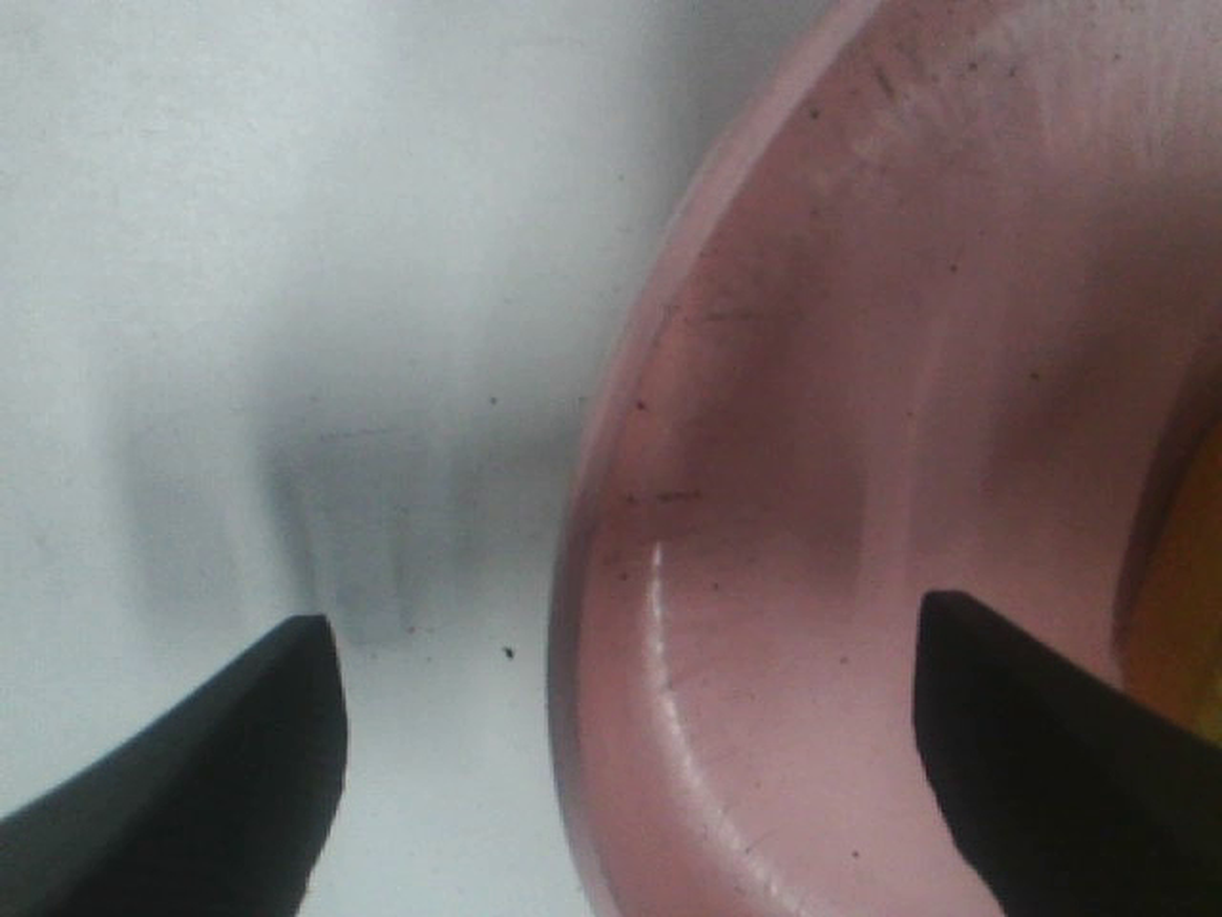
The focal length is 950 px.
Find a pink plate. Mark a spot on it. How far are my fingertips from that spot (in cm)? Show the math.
Where the fingertips would meet: pixel (612, 670), depth ≈ 12.0 cm
Pink plate: pixel (919, 362), depth ≈ 12.7 cm
Ahead = object depth - fingertip depth = 12.7 - 12.0 = 0.7 cm
Right of the fingertips ≈ 4.1 cm
Down from the fingertips ≈ -3.9 cm
Straight-line distance = sqrt(ahead^2 + right^2 + down^2) = sqrt(0.7^2 + 4.1^2 + (-3.9)^2) = 5.7 cm
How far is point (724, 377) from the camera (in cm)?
12.3
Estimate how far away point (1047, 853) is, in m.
0.091
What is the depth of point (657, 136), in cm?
11.4
